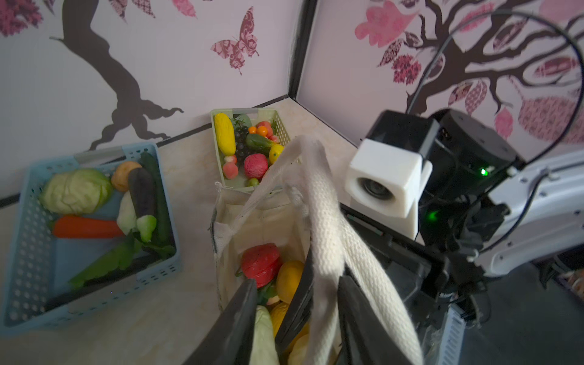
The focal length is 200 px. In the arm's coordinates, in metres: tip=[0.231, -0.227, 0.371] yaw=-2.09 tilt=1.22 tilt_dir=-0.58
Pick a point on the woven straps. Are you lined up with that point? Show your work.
Woven straps: pixel (318, 202)
Spot straight below the gripper: (255, 354)
Gap right in the image ≈ 0.009 m
Gap up in the image ≈ 0.034 m
Image right, in the arm's axes = (cos(yaw), sin(yaw)) = (cos(-2.09), sin(-2.09)) = (-0.496, -0.868)
Image up, in the arm's axes = (-sin(yaw), cos(yaw)) = (0.868, -0.496)
Move = gap right × image right + gap up × image up = 0.009 × (-0.496, -0.868) + 0.034 × (0.868, -0.496) = (0.025, -0.025) m
Goal = tip + move = (0.231, -0.227) + (0.025, -0.025) = (0.256, -0.252) m
Distance to move = √(0.025² + (-0.025)²) = 0.035 m
Lined up (within 0.02 m)? 0.035 ≥ 0.02, so no
